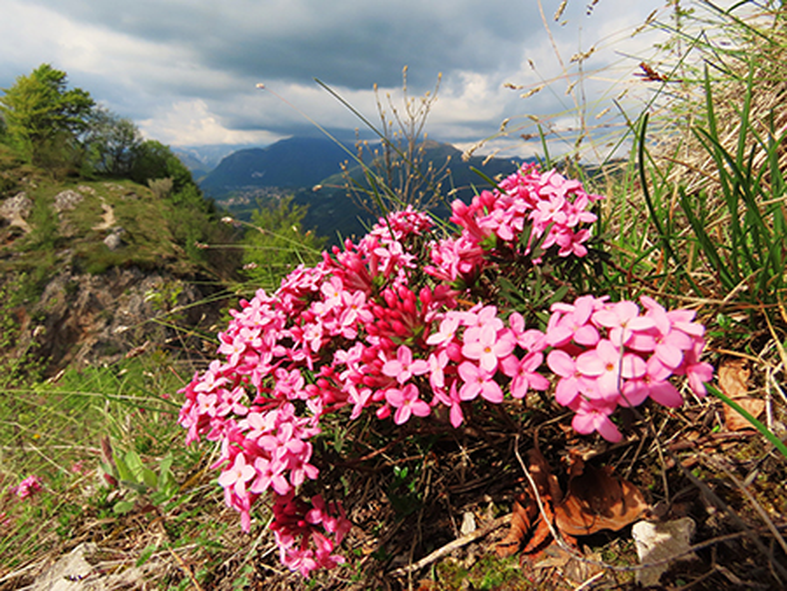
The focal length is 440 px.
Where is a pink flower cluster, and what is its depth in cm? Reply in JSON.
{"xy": [415, 350], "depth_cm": 18.3}
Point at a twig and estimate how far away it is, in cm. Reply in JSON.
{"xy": [453, 546], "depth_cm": 19.0}
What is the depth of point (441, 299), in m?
0.180
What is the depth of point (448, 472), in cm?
20.9
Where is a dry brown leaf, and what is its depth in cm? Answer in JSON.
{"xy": [572, 509], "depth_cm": 17.6}
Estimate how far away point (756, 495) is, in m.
0.164
